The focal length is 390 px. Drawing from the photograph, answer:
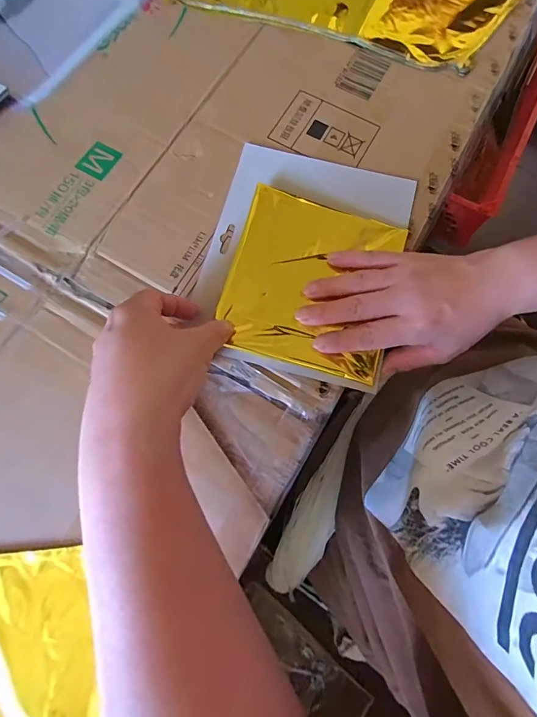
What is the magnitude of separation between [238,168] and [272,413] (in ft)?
0.71

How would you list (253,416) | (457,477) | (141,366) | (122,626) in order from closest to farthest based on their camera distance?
(122,626), (141,366), (457,477), (253,416)

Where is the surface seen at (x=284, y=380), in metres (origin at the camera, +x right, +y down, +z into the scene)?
(0.016, 0.011, 0.319)

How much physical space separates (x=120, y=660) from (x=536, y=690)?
160 mm

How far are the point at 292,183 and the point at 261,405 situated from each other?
19.4 cm

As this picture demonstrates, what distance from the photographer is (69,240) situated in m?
0.35

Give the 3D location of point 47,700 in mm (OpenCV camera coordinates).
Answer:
(-135, 207, 327)

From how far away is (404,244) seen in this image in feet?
1.03

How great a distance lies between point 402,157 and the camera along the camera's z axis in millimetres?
322

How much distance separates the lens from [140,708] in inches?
7.49

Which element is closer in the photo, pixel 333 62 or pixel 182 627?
pixel 182 627

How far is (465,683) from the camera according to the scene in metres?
0.20

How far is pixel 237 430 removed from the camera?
320 mm

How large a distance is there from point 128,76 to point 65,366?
288 millimetres

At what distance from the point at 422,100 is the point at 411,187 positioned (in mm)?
103

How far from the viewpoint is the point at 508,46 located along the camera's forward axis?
0.32 meters

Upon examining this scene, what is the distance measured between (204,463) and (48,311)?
180mm

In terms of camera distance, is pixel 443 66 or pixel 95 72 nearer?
pixel 443 66

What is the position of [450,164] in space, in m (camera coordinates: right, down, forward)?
(0.172, -0.184, 0.316)

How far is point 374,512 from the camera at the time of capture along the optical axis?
0.34 meters

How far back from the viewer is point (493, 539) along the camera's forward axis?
195 millimetres

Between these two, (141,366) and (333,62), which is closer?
(141,366)

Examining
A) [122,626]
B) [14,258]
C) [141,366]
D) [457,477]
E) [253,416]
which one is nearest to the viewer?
[122,626]
